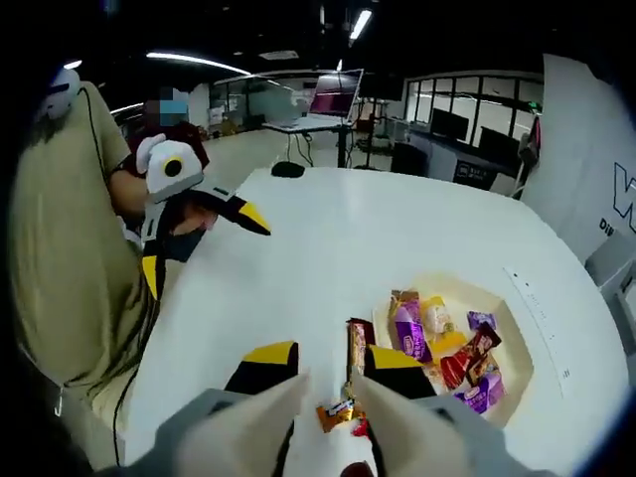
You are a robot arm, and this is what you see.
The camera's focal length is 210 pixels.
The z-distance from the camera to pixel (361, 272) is 29 centimeters.
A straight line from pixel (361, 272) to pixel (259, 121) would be 572 centimeters long.
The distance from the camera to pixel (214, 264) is 28 centimeters.
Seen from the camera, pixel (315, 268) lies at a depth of 29 centimeters.
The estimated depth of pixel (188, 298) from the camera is 23 centimeters.
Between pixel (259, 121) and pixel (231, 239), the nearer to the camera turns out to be pixel (231, 239).
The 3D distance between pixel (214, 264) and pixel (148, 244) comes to 11 centimeters.
